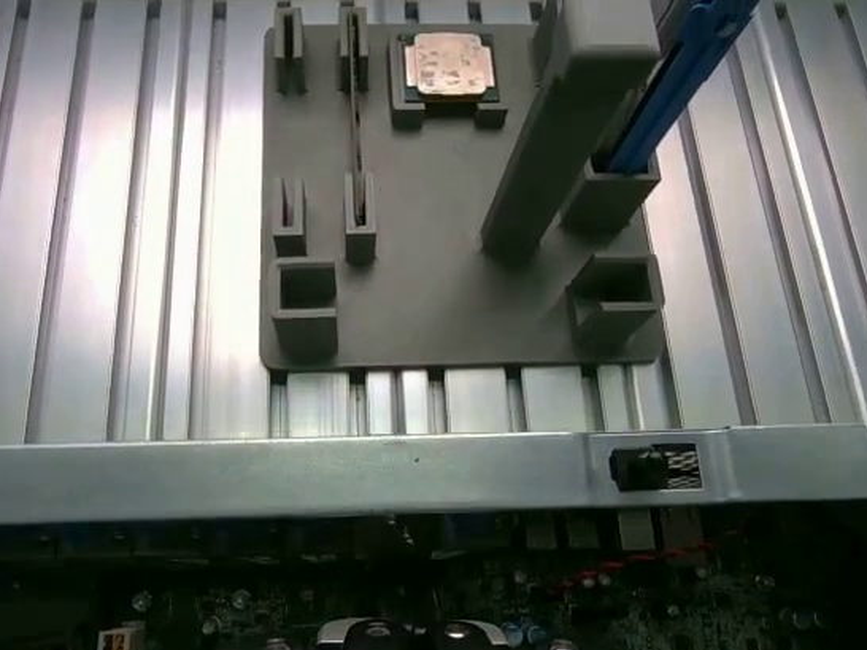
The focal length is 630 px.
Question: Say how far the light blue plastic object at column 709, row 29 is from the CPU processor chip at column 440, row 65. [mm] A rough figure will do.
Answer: 159 millimeters

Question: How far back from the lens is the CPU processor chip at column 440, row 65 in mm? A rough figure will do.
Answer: 352 millimeters

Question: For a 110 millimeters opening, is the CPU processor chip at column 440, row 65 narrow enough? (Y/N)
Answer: Y

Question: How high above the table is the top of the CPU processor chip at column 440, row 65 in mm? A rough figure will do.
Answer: 21 millimeters

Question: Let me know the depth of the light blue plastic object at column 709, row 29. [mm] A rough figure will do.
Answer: 228 millimeters

